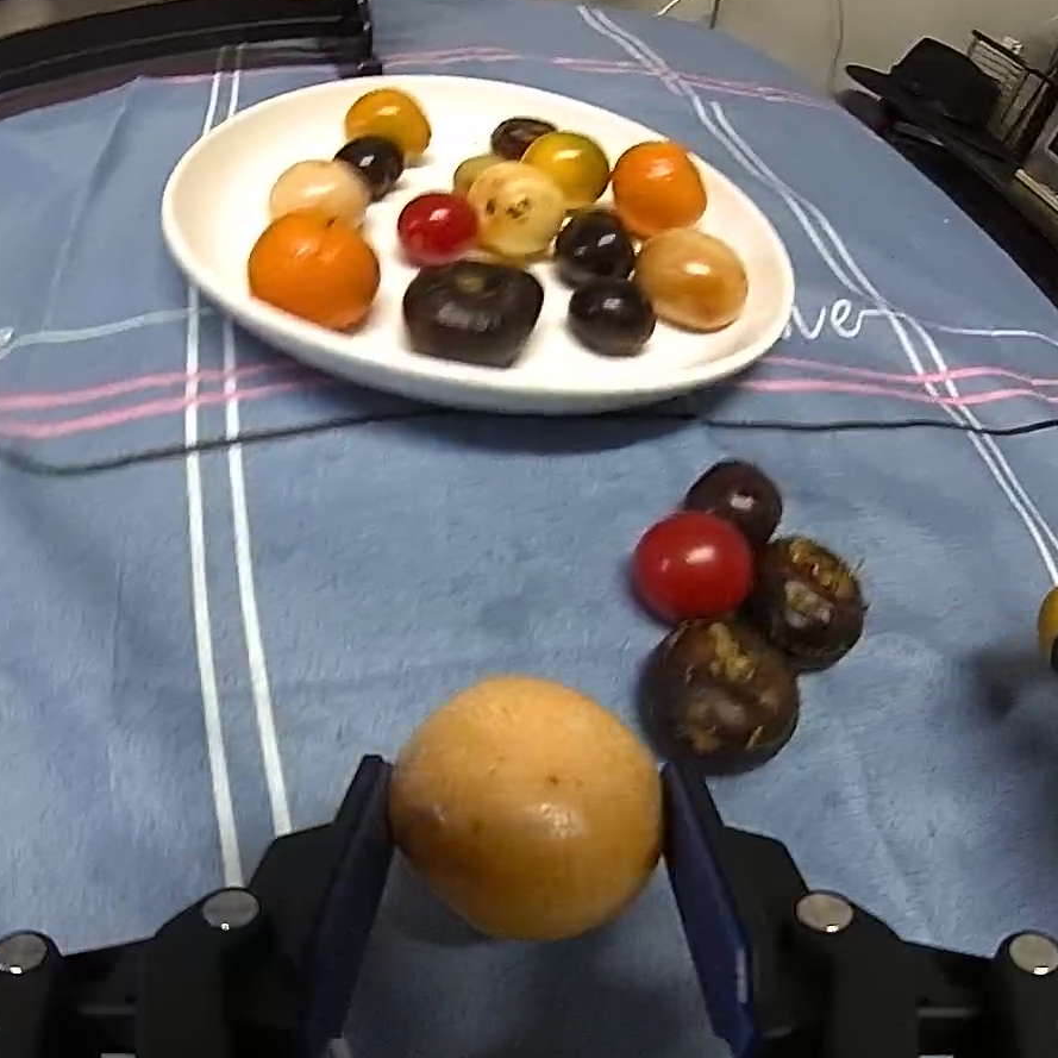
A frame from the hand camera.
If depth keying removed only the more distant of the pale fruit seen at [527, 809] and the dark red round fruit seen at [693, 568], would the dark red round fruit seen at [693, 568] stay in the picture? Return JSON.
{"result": "no"}
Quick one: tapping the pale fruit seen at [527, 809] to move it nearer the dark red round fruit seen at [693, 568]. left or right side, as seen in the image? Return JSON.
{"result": "left"}
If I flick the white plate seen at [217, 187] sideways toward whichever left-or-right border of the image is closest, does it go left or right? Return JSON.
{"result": "left"}
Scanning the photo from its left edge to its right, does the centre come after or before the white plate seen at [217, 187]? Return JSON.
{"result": "after"}
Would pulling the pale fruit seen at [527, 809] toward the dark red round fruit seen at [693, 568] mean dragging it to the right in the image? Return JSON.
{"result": "yes"}
